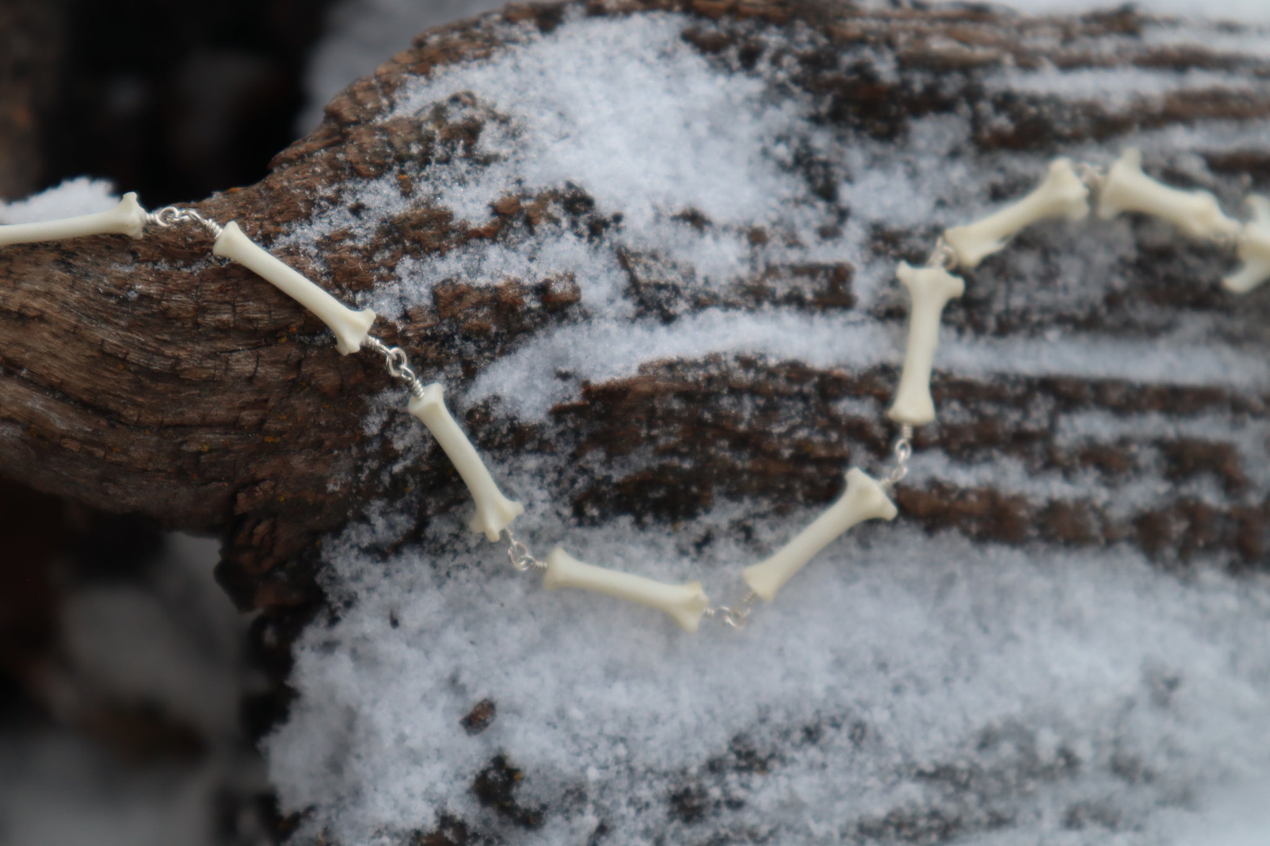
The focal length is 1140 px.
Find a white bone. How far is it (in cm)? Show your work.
Pixel: (629, 589)
Opposite edges: (547, 566), (705, 609)
Span in the image = sqrt((705 - 547)^2 + (609 - 566)^2) = 164 px
Physical span ≈ 2.1 cm
Depth = focal length * physical span / span in the image = 1140 * 2.1 / 164 = 14.6 cm
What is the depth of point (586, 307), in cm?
14.8
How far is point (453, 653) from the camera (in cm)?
14.9
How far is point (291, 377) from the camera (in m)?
0.139
